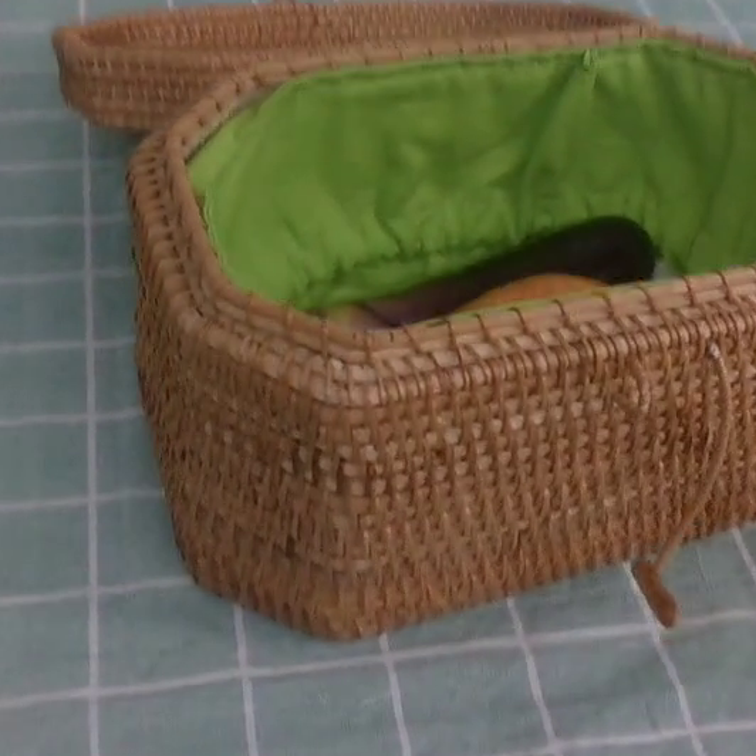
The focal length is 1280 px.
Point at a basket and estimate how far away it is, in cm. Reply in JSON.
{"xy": [431, 465], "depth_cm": 39.5}
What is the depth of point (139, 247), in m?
0.422
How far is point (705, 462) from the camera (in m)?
0.447
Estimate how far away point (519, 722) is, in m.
0.425
